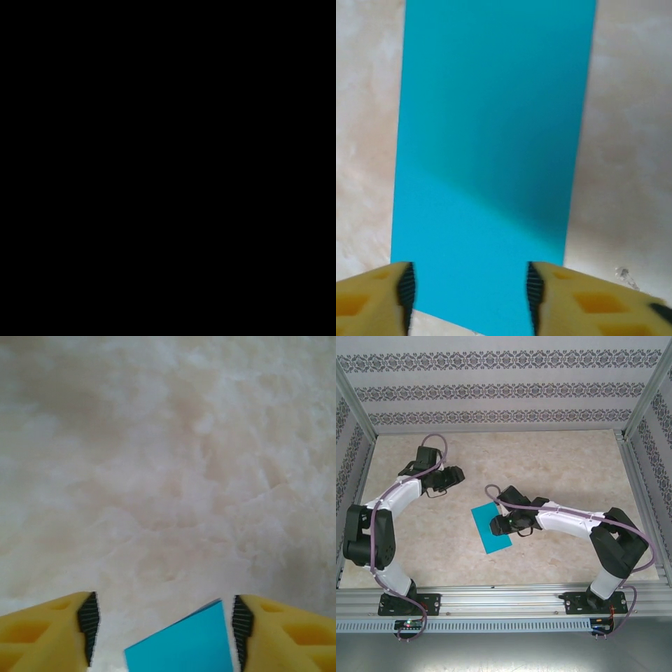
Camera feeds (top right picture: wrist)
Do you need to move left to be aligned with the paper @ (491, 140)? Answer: no
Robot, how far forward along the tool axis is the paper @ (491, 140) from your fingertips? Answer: Estimated 6.5 centimetres.
